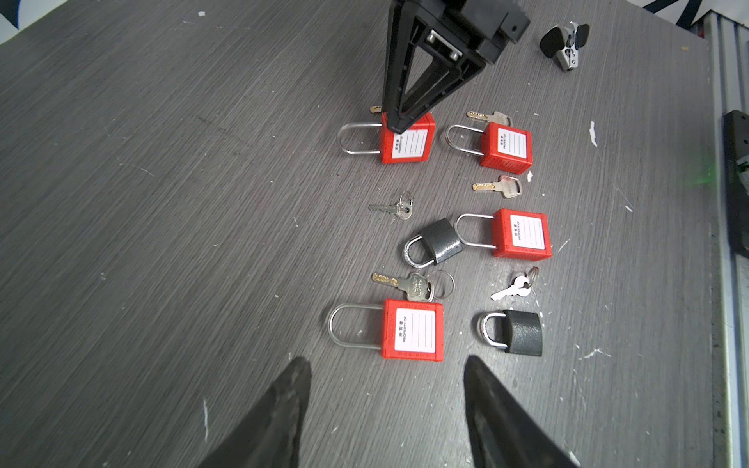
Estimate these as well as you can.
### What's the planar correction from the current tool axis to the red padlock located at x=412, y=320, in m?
right by 0.023, down by 0.061

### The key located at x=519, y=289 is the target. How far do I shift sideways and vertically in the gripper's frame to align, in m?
right by 0.124, down by 0.069

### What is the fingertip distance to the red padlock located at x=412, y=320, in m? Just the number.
0.106

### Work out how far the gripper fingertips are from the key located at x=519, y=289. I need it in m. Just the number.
0.188

